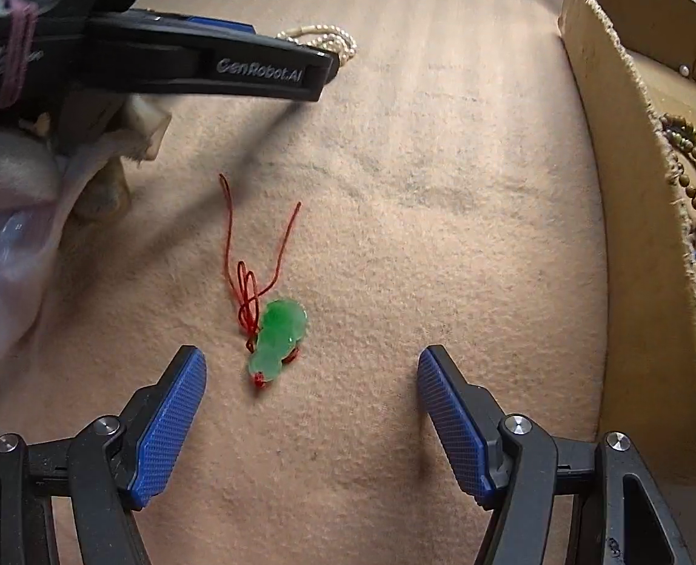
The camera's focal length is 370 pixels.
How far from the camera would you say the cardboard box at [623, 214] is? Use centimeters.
11 centimeters
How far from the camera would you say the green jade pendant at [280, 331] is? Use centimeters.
13 centimeters
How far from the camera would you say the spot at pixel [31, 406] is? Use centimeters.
13 centimeters
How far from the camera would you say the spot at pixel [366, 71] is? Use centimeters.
18 centimeters
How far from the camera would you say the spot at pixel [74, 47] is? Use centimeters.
6 centimeters
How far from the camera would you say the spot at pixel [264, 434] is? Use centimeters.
12 centimeters
